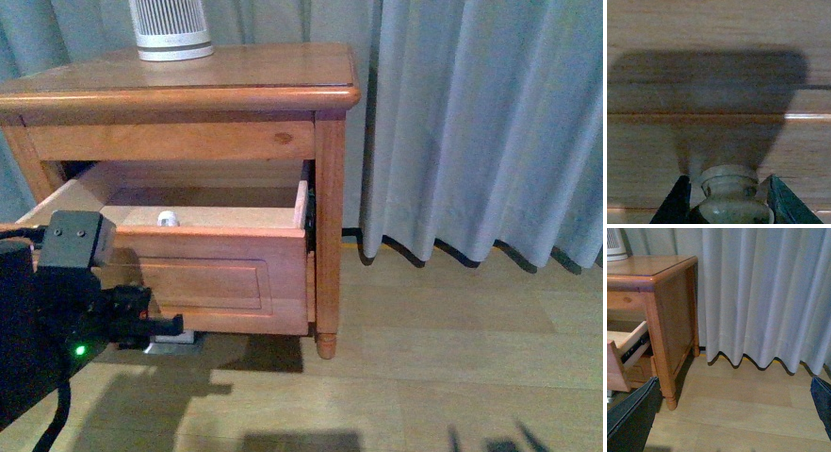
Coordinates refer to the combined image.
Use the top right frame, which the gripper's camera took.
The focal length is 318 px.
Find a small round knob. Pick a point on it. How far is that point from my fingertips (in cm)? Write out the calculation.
Where the fingertips would meet: pixel (727, 188), depth ≈ 10.2 cm
Small round knob: pixel (731, 214), depth ≈ 8.3 cm
Ahead = object depth − fingertip depth = 8.3 − 10.2 = -1.9 cm
Right of the fingertips ≈ -0.1 cm
Down from the fingertips ≈ 0.3 cm
Straight-line distance = √(ahead² + right² + down²) = √((-1.9)² + (-0.1)² + 0.3²) = 1.9 cm
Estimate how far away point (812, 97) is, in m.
0.067
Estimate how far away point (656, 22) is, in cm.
5.4
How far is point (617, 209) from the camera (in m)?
0.129
